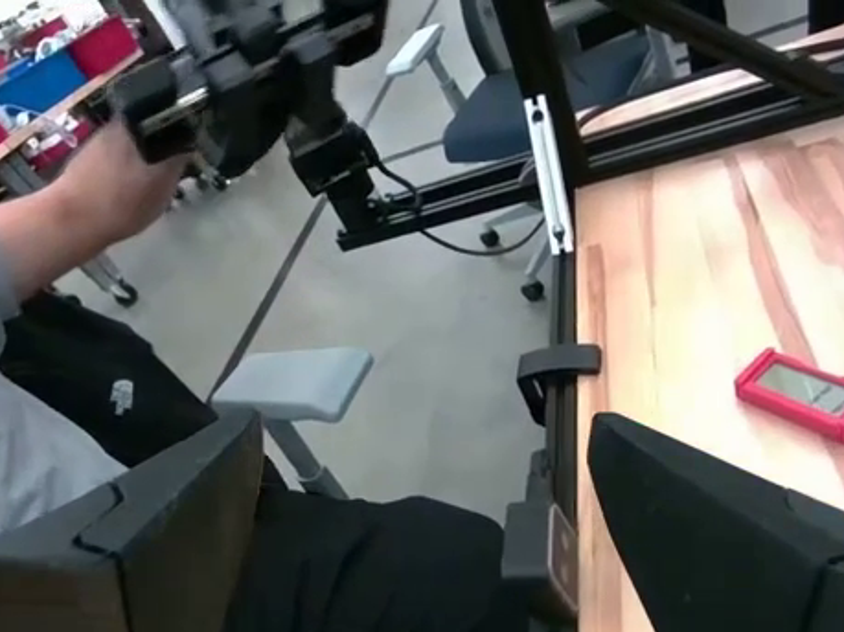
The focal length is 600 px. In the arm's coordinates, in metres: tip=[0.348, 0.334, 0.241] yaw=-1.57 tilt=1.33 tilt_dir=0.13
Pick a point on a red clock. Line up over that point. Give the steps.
Red clock: at (819, 401)
Spot straight below the gripper: below the picture
Offset right in the picture ≈ 0.147 m
Offset up in the picture ≈ 0.168 m
Picture right, in the arm's axes = (cos(yaw), sin(yaw)) = (cos(-1.57), sin(-1.57)) = (0.001, -1.000)
Picture up, in the arm's axes = (-sin(yaw), cos(yaw)) = (1.000, 0.001)
Move = offset right * picture right + offset up * picture up = 0.147 * (0.001, -1.000) + 0.168 * (1.000, 0.001) = (0.168, -0.147) m
Target = tip + move = (0.348, 0.334) + (0.168, -0.147) = (0.516, 0.187) m
Distance to move = sqrt(0.168^2 + (-0.147)^2) = 0.223 m
Lined up before moving (within 0.02 m)? 0.223 >= 0.02, so no
